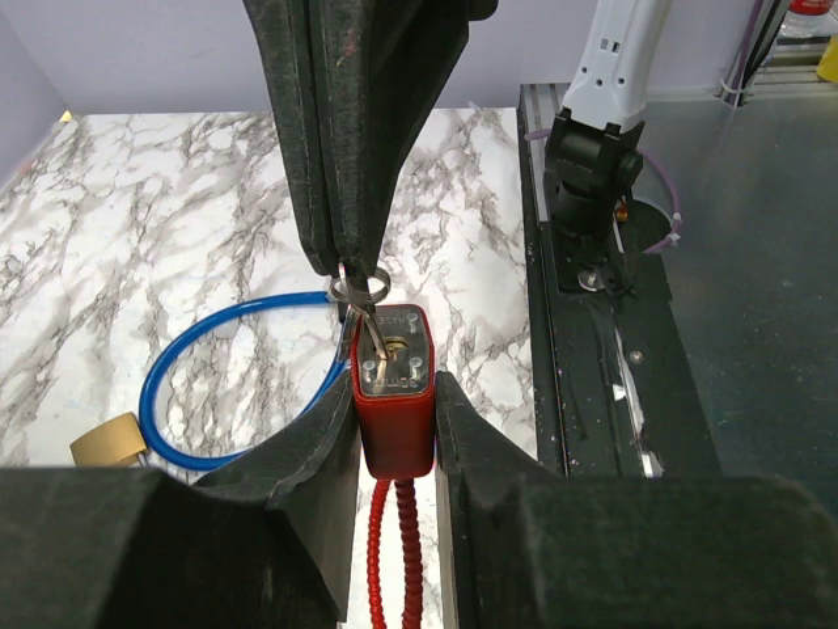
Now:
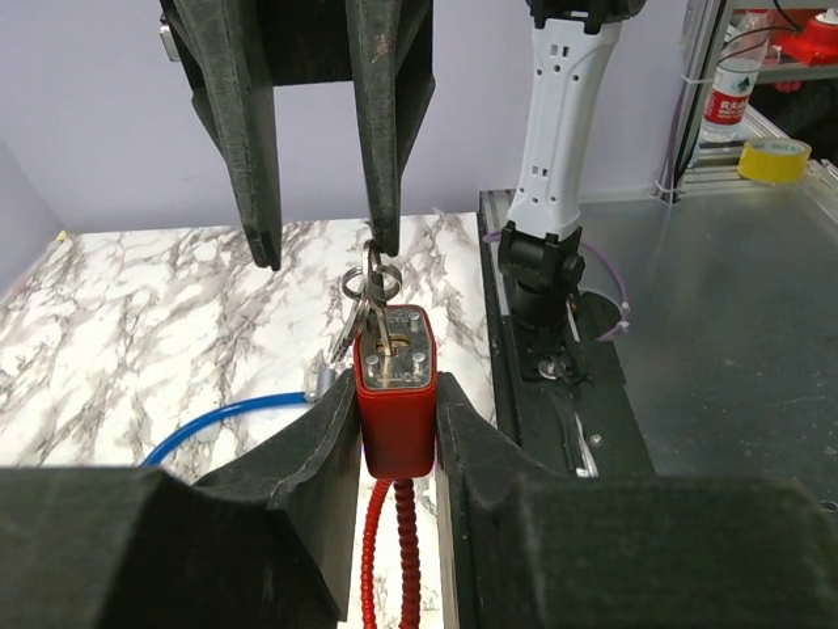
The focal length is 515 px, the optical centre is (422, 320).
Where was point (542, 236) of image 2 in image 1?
[602, 127]
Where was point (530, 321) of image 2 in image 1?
[572, 228]
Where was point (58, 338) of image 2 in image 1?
[68, 225]
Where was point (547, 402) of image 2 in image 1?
[586, 315]
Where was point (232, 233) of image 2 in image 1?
[249, 121]
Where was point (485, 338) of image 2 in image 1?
[521, 245]
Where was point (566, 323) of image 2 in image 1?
[610, 232]
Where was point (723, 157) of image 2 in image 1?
[800, 56]
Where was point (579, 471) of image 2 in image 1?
[616, 388]
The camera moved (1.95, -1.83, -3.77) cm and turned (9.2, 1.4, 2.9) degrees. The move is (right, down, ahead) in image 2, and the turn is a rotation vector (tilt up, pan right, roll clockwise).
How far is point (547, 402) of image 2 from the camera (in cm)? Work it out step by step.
Match in image 1: (586, 315)
Lens distortion: small
With the camera's turn undone = (586, 315) rotated by (-9.2, -1.4, -2.9) degrees = (575, 390)
Shift in x = 575 - 547 = 28 px
Pixels from centre = 575 - 422 = 153 px
Depth = (focal length · move right - pixels from centre · move ahead) / shift = (515 · 1.95 - 153 · (-3.77)) / 28 = (1004.25 - (-576.81)) / 28 = 1581.06 / 28 = 56.5 cm
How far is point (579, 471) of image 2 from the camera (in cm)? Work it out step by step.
Match in image 1: (616, 388)
Lens distortion: small
With the camera's turn undone = (616, 388) rotated by (-9.2, -1.4, -2.9) degrees = (613, 464)
Shift in x = 613 - 579 = 34 px
Pixels from centre = 613 - 422 = 191 px
Depth = (focal length · move right - pixels from centre · move ahead) / shift = (515 · 1.95 - 191 · (-3.77)) / 34 = (1004.25 - (-720.07)) / 34 = 1724.32 / 34 = 50.7 cm
